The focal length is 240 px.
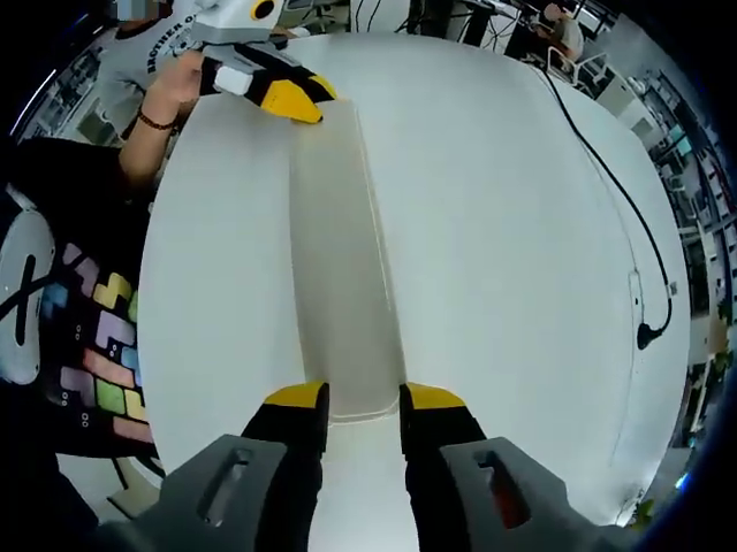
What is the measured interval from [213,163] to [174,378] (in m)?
0.206

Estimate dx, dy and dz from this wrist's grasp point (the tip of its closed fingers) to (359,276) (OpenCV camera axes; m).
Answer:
(-0.015, -0.054, 0.007)

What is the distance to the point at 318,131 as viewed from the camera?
157 mm

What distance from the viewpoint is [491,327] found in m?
0.160

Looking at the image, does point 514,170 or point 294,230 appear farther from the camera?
point 514,170

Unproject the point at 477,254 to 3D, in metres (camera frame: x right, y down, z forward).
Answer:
(0.085, -0.015, 0.172)

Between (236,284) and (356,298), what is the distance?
9.7 centimetres

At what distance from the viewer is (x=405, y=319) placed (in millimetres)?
161

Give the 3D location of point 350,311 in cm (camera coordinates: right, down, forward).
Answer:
(-0.8, 2.0, 13.0)

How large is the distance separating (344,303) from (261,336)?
7.3 cm

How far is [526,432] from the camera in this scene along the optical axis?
0.461ft

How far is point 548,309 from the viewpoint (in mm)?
163

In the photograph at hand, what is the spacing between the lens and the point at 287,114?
0.149 metres

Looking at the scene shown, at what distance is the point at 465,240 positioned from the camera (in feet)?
0.571

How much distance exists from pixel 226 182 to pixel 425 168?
7.00 inches

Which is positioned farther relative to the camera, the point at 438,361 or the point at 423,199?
the point at 423,199

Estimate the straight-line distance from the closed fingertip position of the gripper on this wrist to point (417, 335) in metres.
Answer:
0.042

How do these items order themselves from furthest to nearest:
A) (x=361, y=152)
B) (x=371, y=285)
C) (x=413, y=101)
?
(x=413, y=101) → (x=361, y=152) → (x=371, y=285)

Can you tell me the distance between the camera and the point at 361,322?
129mm

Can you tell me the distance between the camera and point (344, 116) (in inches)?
6.32

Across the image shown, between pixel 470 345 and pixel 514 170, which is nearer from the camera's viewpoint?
pixel 470 345

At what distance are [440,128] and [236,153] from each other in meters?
0.201

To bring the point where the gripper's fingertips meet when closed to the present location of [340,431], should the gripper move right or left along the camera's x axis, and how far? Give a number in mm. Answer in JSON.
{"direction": "left", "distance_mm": 29}

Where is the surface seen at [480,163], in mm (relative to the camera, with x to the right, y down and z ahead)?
(107, -103, 191)

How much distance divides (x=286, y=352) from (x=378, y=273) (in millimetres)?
85

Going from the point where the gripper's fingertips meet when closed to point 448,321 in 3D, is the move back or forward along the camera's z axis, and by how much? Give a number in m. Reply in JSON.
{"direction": "forward", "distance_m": 0.033}

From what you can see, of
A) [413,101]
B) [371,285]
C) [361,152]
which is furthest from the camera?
[413,101]
